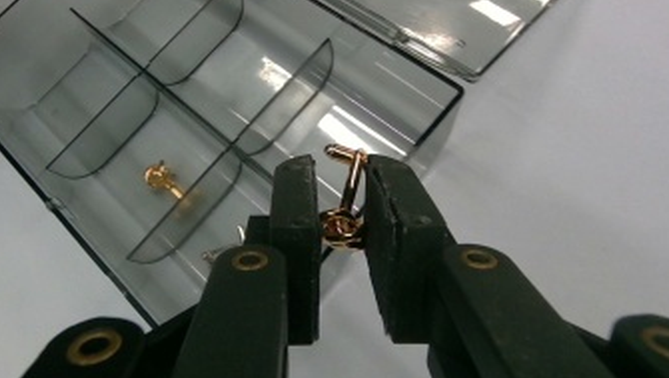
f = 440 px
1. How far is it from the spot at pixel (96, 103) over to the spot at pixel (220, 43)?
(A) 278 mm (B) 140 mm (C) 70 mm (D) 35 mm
C
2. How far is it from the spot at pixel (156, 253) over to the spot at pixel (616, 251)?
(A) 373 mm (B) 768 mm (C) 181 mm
C
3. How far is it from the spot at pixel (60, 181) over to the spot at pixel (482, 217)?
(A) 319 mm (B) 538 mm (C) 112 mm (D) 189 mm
D
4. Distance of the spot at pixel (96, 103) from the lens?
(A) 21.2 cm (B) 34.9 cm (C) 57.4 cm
A
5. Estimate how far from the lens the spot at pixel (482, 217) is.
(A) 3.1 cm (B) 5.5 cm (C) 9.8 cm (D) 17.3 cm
D
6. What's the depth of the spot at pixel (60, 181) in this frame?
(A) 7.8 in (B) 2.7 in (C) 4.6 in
A
